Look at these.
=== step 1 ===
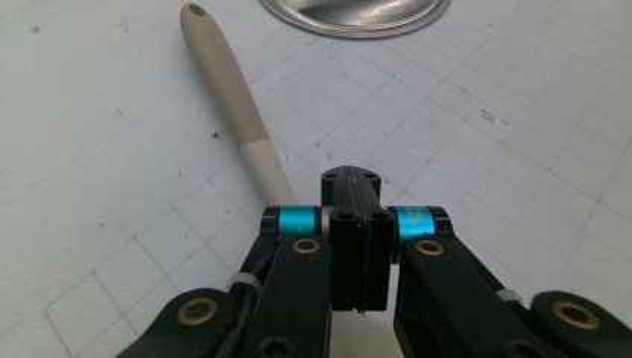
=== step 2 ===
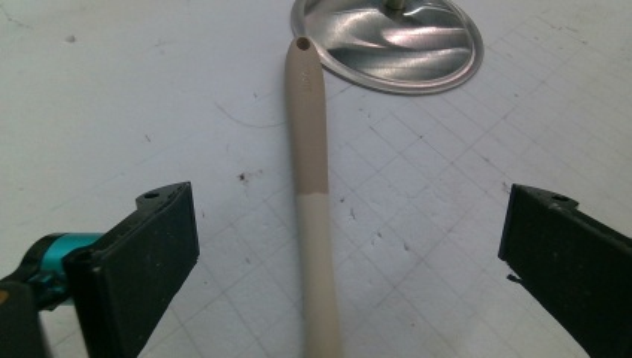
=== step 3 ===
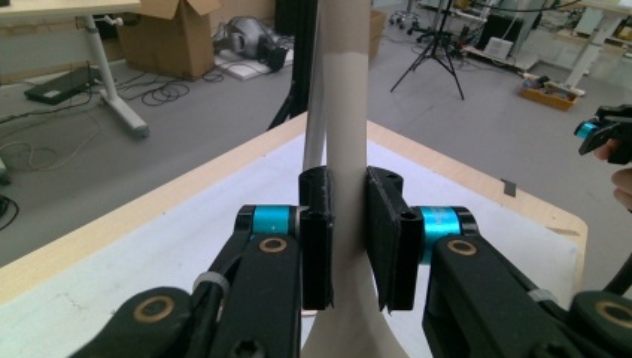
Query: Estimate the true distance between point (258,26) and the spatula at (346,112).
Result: 257.8 cm.
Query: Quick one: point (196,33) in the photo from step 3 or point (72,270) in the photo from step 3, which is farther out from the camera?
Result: Point (196,33) in the photo from step 3.
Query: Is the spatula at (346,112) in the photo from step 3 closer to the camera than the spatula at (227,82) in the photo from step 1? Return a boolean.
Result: True
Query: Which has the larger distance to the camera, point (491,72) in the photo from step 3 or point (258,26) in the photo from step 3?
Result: Point (491,72) in the photo from step 3.
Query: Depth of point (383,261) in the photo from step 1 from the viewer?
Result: 7.4 cm.
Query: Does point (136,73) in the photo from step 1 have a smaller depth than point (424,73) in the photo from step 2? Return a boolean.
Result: True
